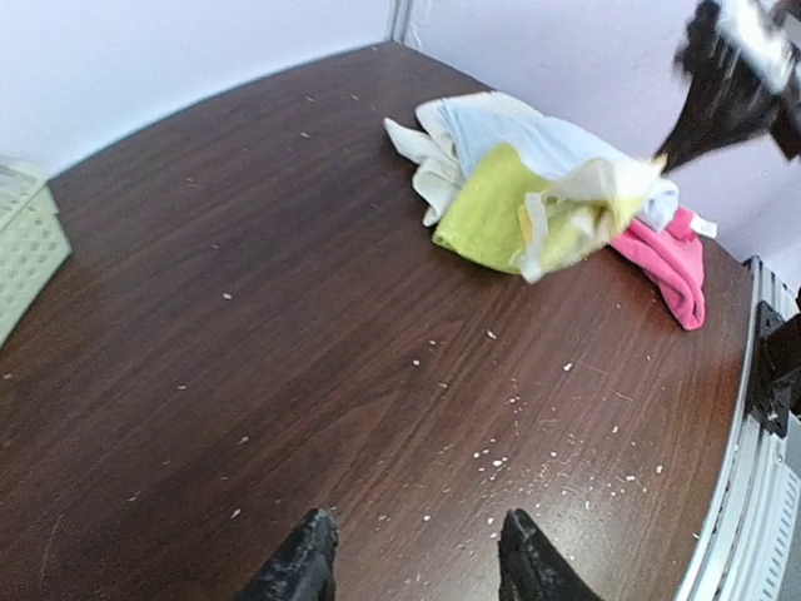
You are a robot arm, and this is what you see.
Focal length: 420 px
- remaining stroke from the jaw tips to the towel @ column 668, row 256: 0.306 m.
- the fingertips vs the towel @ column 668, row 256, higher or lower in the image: Lower.
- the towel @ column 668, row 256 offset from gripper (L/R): Right 0.261 m.
